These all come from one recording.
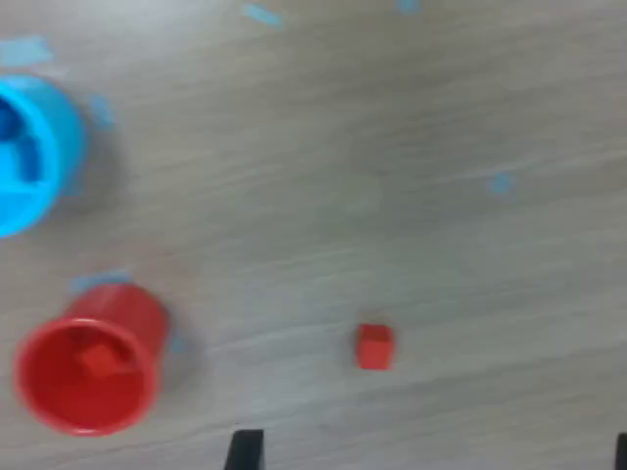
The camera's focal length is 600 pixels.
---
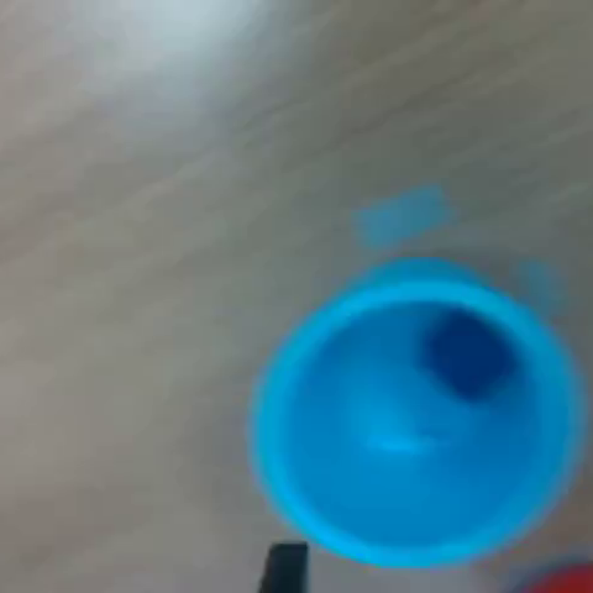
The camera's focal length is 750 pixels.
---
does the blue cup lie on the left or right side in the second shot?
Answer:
right
